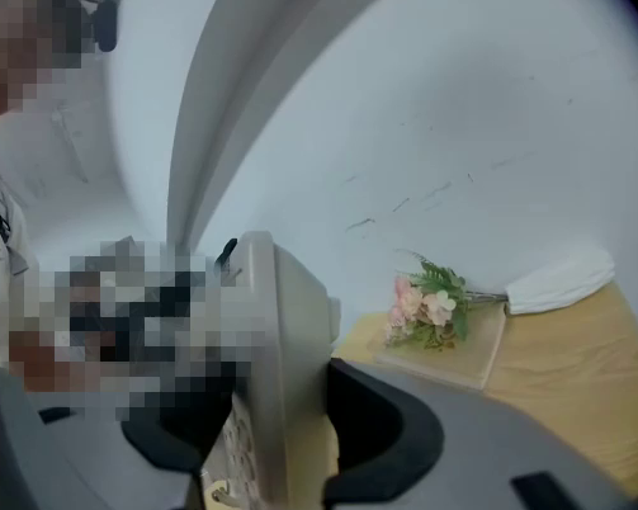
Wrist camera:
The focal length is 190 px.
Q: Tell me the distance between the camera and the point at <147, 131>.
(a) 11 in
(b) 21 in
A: b
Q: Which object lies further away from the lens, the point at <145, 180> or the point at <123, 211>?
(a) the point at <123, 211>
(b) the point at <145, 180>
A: a
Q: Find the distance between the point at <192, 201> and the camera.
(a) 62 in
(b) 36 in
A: b
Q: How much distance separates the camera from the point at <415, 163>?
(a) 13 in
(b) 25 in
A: a
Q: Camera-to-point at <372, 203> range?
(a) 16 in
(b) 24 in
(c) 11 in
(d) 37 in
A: a
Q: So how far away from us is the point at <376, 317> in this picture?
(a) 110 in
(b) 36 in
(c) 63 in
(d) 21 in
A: d
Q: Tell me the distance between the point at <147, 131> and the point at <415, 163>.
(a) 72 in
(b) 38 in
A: b
